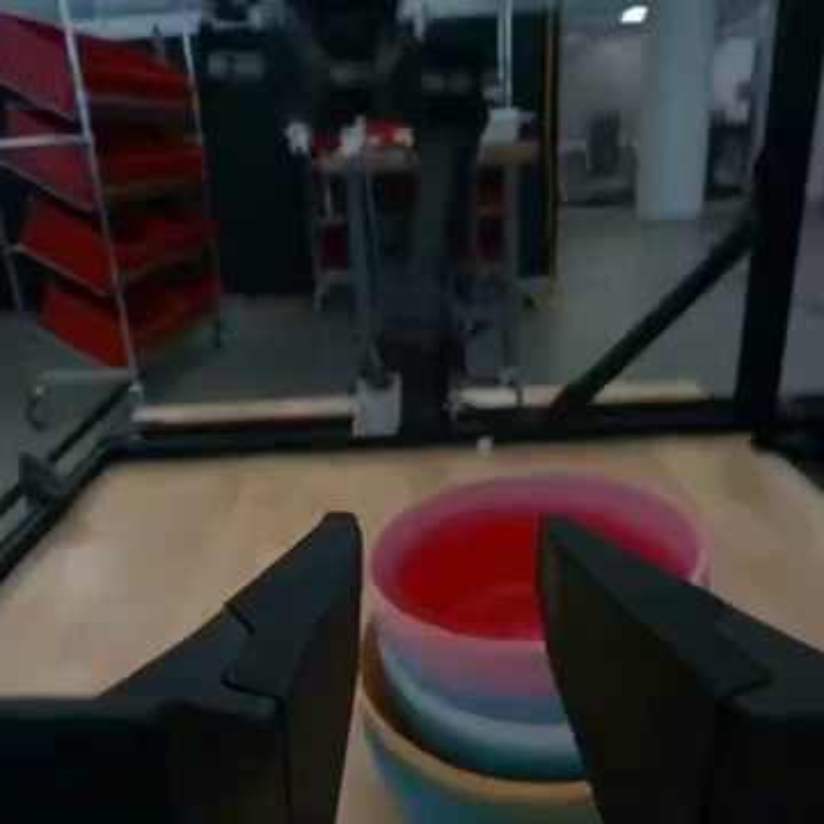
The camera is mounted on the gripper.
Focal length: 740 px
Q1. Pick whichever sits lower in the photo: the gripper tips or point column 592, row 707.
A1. Point column 592, row 707.

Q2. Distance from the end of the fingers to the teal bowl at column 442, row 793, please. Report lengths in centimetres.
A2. 24.3 centimetres.

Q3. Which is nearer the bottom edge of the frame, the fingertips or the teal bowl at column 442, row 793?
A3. The teal bowl at column 442, row 793.

